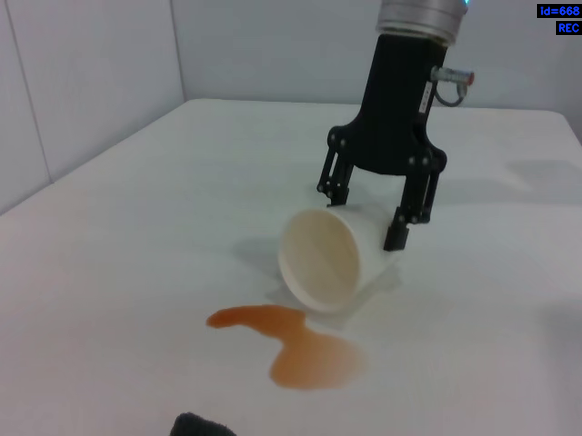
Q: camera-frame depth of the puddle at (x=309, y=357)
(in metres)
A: 0.362 m
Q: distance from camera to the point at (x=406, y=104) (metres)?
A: 0.375 m
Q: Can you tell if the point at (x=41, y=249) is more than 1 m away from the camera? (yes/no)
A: No
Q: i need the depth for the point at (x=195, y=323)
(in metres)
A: 0.396 m
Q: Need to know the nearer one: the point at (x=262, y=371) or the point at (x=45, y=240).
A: The point at (x=262, y=371)
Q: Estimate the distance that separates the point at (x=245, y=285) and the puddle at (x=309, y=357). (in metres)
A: 0.097 m
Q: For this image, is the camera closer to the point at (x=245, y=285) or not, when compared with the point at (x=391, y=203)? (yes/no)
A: Yes
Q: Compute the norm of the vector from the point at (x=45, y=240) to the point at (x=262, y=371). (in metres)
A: 0.273 m
